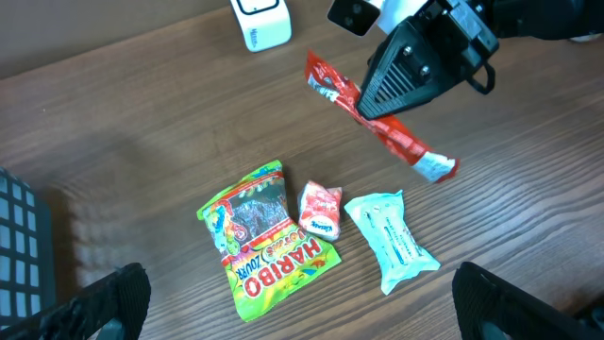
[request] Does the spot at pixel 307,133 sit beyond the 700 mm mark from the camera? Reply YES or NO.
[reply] NO
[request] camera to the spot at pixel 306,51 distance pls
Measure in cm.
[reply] 57.3 cm.
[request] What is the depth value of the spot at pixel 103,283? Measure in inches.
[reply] It's roughly 3.0 in from the lens.
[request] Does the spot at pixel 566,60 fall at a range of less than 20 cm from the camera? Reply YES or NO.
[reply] NO
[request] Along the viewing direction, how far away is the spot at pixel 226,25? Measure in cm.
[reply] About 60.7 cm from the camera.
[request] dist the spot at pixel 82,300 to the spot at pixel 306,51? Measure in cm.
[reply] ~56.7 cm
